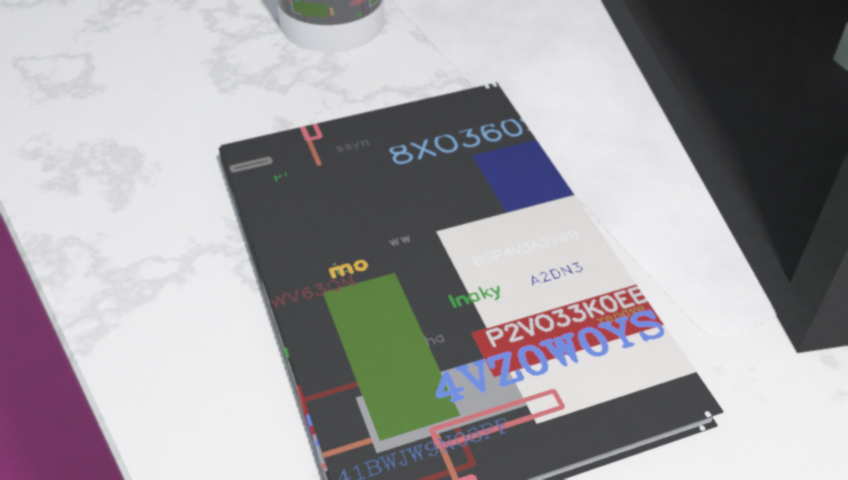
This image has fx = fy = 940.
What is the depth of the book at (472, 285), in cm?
34.6
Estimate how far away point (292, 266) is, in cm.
34.2
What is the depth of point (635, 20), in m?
0.437
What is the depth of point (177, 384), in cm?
31.8
